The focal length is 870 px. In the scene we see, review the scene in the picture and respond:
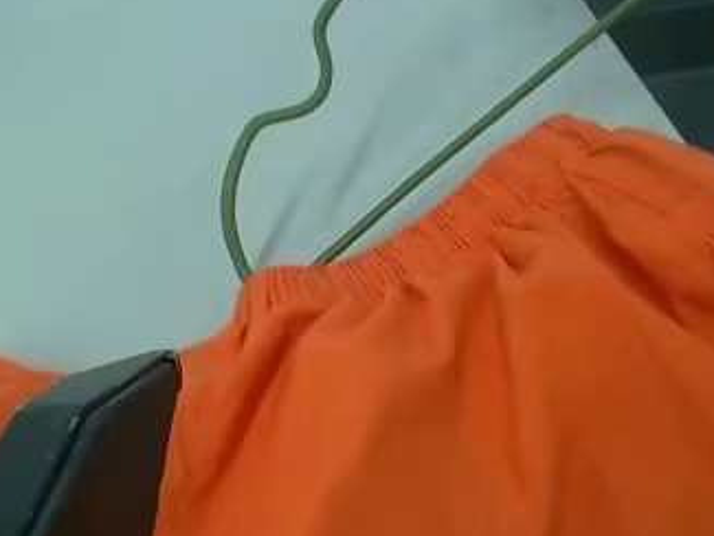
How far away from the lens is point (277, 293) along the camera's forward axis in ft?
0.886

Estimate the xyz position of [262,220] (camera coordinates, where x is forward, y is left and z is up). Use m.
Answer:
(0.334, 0.036, 0.018)

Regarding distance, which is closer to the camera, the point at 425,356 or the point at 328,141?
the point at 425,356

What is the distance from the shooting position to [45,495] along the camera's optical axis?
6.9cm

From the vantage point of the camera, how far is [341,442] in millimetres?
212

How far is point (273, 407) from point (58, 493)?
170 millimetres

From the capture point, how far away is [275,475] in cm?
21.9

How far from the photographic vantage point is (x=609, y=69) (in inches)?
12.74

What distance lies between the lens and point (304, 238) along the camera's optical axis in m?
0.319

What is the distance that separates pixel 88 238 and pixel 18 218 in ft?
0.162

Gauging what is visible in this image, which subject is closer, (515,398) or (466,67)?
(515,398)

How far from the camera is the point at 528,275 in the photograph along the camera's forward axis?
23.6cm

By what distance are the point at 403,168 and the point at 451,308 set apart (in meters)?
0.104

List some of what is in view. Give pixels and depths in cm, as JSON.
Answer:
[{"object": "gathered waistband", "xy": [429, 227], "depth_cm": 27.3}]

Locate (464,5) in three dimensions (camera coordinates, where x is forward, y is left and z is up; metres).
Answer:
(0.387, -0.046, 0.114)

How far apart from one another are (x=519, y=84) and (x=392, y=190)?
6.7 cm

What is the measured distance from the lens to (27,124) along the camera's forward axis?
1.467 feet

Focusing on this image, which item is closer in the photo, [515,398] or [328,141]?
[515,398]
